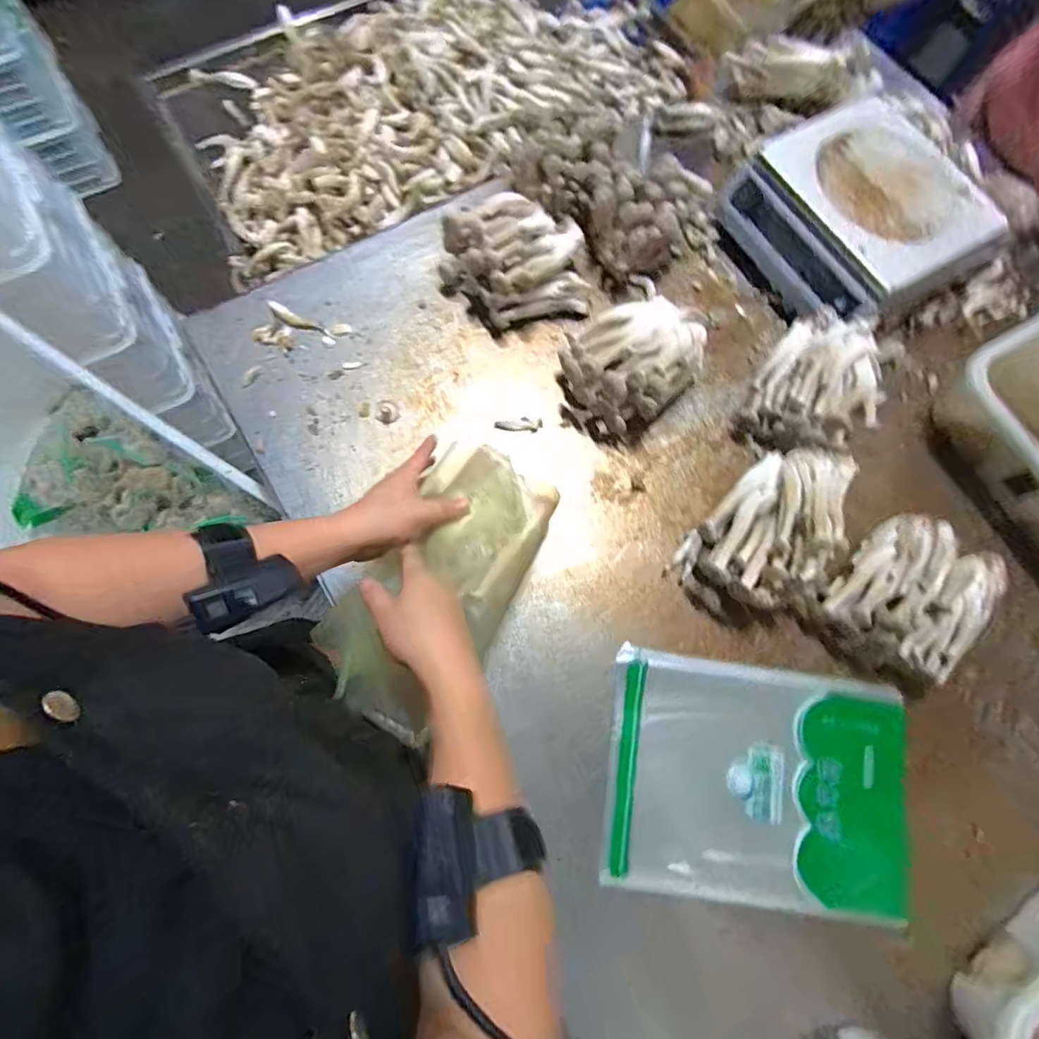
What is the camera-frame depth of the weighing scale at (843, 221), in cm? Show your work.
Opposite edges: (768, 290), (947, 154)
Physical size across the view ≈ 30.0 cm
Size in the image = √((947 - 768)² + (290 - 154)²) = 225 px
Focal length ≈ 500 px
Distance from the camera = focal length · physical size / size in the image = 500 · 30.0 / 225 = 66.7 cm
